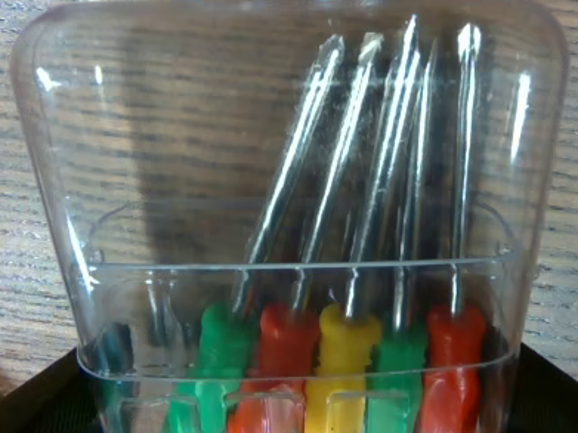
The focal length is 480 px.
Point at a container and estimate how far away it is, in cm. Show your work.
Location: (291, 136)
Opposite edges: (37, 172), (549, 172)
Size in pixels = 549 − 37 = 512 px
True size ≈ 9.3 cm
Depth = focal length × true size ÷ size in pixels = 480 × 9.3 ÷ 512 = 8.7 cm
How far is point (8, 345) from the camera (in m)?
0.106
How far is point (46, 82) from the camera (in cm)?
8.3
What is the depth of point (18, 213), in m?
0.094
